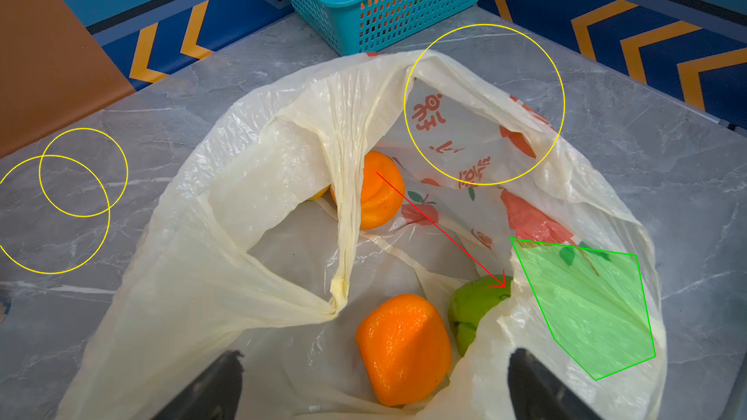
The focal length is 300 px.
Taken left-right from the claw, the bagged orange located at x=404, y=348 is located 0.022 metres to the right.
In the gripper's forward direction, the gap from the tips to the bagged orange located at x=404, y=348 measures 0.087 metres.
